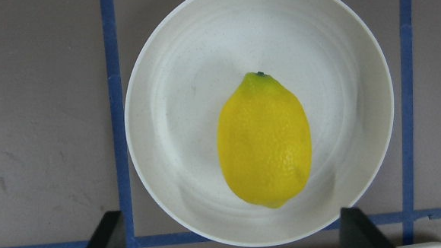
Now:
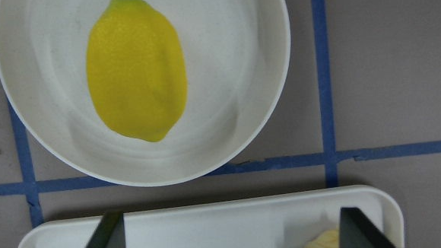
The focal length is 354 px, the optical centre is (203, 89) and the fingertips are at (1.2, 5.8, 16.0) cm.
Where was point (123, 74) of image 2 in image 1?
[267, 152]
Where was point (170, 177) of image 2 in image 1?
[275, 237]
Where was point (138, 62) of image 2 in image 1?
[282, 142]
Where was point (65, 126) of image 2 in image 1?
[175, 186]
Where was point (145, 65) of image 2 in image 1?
[288, 144]
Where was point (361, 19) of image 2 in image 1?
out of view
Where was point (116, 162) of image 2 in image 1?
[221, 221]
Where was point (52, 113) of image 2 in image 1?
[164, 173]
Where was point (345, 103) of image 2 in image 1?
[424, 166]
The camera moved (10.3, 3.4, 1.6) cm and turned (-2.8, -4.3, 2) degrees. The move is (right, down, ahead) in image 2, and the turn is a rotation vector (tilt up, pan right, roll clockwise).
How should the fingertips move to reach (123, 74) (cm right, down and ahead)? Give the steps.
Same point in image 1: (267, 152)
Lens distortion: small
Corrected for the turn = (267, 152) rotated by (2.8, 4.3, -2) degrees = (296, 132)
Shift in x = 296 − 123 = 173 px
Pixels from centre = 296 − 203 = 93 px
Depth = (focal length × move right − pixels from centre × move ahead) ÷ shift = (354 × 10.3 − 93 × 1.6) ÷ 173 = (3646.2 − 148.8) ÷ 173 = 3497.4 ÷ 173 = 20.2 cm
Right of the camera = (x − centre x) × depth ÷ focal length = (123 − 203) × 20.2 ÷ 354 = -4.6 cm
Down from the camera = (y − centre y) × depth ÷ focal length = (74 − 89) × 20.2 ÷ 354 = -0.9 cm
From the fingertips = (right, down, depth) − fingertips = (-4.6, -0.9, 20.2) − (1.2, 5.8, 16.0) = (-5.8, -6.7, 4.2) cm
If I closed now, would that point be between the fingertips? no
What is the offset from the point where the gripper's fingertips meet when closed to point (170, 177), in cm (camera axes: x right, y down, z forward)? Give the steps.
Same point in image 1: (275, 237)
Lens distortion: small
Corrected for the turn = (275, 237) rotated by (2.8, 4.3, -2) degrees = (306, 217)
Shift in x = 306 − 170 = 136 px
Pixels from centre = 306 − 203 = 103 px
Depth = (focal length × move right − pixels from centre × move ahead) ÷ shift = (354 × 10.3 − 103 × 1.6) ÷ 136 = (3646.2 − 164.8) ÷ 136 = 3481.4 ÷ 136 = 25.6 cm
Right of the camera = (x − centre x) × depth ÷ focal length = (170 − 203) × 25.6 ÷ 354 = -2.4 cm
Down from the camera = (y − centre y) × depth ÷ focal length = (177 − 89) × 25.6 ÷ 354 = 6.4 cm
From the fingertips = (right, down, depth) − fingertips = (-2.4, 6.4, 25.6) − (1.2, 5.8, 16.0) = (-3.6, 0.6, 9.6) cm
If I closed now, would that point be between the fingertips? no
